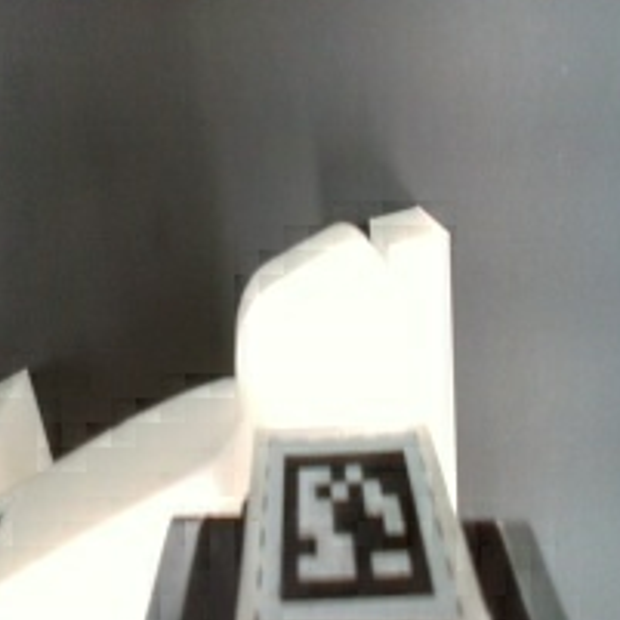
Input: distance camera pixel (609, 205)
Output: 201 mm, roughly.
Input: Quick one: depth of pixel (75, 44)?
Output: The camera is 169 mm from pixel (75, 44).
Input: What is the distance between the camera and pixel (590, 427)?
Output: 217 mm, roughly.
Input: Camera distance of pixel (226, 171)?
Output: Approximately 182 mm.
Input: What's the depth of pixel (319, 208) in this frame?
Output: 188 mm from the camera.
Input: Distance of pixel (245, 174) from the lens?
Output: The depth is 183 mm.
